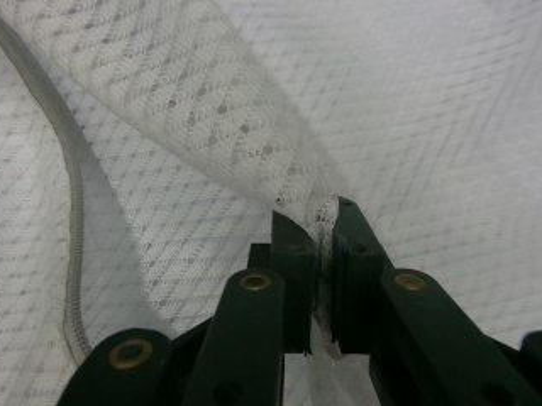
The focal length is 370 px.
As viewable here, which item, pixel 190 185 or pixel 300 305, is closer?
pixel 300 305

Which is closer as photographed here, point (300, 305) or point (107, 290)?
point (300, 305)

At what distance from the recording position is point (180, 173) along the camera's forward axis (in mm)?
126

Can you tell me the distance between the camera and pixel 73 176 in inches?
4.76

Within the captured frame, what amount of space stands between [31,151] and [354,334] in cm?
11.6

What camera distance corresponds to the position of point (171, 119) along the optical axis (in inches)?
4.70

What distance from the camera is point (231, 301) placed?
6.7 centimetres

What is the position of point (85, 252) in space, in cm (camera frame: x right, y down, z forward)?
(-6.5, 1.8, 13.0)

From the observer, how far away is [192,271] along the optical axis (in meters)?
0.128

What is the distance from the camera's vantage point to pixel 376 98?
0.146m

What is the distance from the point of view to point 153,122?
0.121 meters

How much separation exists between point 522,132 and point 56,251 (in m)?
0.181

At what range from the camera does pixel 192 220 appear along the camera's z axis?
0.428 ft

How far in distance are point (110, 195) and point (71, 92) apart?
0.038m

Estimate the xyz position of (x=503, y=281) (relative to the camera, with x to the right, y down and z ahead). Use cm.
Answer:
(8.8, 3.0, 13.6)

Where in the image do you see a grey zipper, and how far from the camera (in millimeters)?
[77,229], 133 millimeters

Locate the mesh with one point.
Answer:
[295, 180]

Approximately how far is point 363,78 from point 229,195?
0.072 metres
